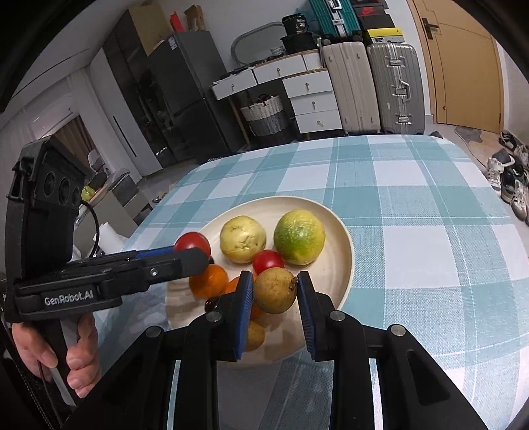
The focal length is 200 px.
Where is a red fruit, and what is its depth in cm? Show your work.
Location: (267, 259)
Edge pixels: (252, 264), (280, 257)
Size in the image = √((280 − 252)² + (264 − 257)²) = 29 px
Physical size ≈ 2.6 cm
Depth = focal length × physical size / size in the image = 200 × 2.6 / 29 = 17.9 cm
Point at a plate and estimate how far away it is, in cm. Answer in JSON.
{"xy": [331, 272], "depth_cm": 17.9}
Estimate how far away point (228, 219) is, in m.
0.27
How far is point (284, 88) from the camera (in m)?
1.33
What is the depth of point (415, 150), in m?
0.28
